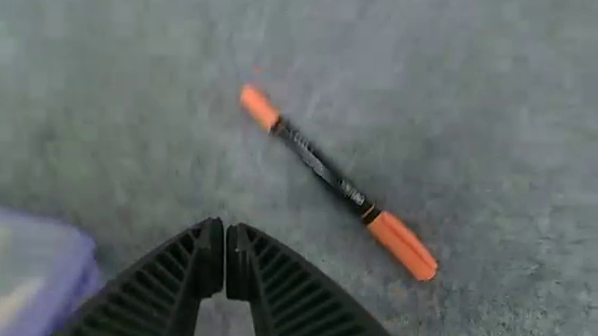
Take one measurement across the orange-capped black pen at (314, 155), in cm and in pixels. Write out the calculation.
True span ≈ 13.8 cm
Edges: (244, 86), (435, 276)
Span in the image = √((435 − 244)² + (276 − 86)²) = 269 px
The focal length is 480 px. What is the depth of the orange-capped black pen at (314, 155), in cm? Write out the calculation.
Depth = focal length × true span / span in the image = 480 × 13.8 / 269 = 24.6 cm
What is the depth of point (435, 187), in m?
0.259
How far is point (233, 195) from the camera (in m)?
0.248
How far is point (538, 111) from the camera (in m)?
0.278
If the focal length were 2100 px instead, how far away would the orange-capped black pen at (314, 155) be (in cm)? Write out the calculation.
Depth = focal length × true span / span in the image = 2100 × 13.8 / 269 = 107.7 cm
